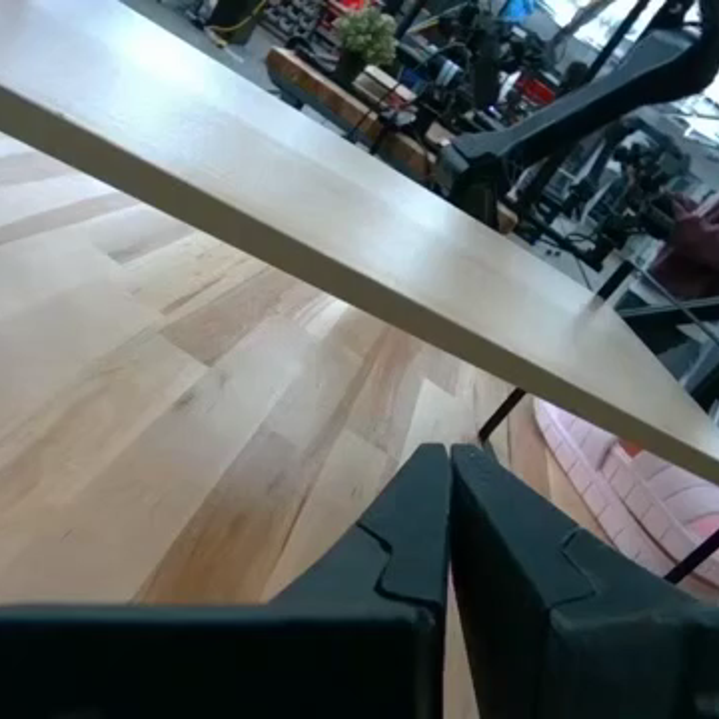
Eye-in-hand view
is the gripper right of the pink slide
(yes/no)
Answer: no
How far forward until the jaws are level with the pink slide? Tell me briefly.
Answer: Roughly 32.6 centimeters ahead of the tips.
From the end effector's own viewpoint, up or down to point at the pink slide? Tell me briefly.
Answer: Go down to aim at the pink slide.
